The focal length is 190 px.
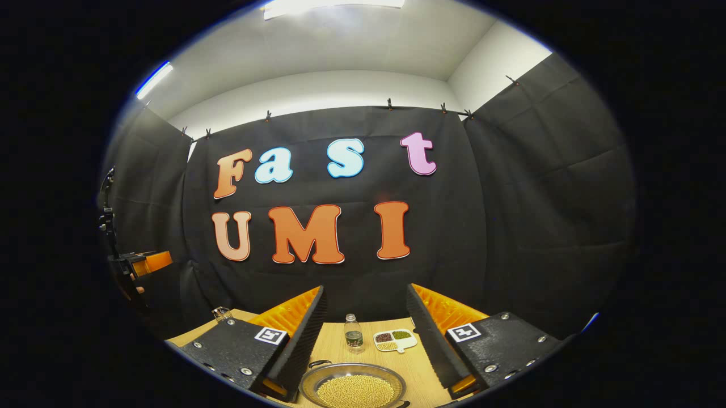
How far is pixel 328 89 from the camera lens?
110.8 cm

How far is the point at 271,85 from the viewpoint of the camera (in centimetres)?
106.5

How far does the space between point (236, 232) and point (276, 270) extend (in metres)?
0.292

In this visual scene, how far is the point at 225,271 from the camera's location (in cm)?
67.7

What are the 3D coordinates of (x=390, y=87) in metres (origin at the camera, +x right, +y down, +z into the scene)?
(0.218, -1.118, 1.143)

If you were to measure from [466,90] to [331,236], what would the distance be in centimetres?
169.4

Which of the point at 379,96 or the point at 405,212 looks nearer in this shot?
the point at 405,212

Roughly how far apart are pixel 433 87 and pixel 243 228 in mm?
1857

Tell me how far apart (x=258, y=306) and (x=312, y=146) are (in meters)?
1.001

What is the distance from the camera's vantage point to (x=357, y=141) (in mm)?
876

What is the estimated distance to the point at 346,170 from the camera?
84.6cm

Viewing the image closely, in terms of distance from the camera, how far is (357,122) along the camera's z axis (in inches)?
35.77

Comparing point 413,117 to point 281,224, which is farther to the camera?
point 413,117

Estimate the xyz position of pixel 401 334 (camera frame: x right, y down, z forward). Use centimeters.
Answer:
(14.6, 55.2, 53.0)

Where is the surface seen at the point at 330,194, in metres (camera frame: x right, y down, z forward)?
(-0.149, -0.075, 0.816)

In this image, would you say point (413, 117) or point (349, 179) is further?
point (413, 117)

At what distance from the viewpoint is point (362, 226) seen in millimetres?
816

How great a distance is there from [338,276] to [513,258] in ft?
2.797

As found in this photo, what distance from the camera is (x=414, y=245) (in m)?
0.812

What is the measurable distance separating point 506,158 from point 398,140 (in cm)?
61.4

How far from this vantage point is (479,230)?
81.8 cm
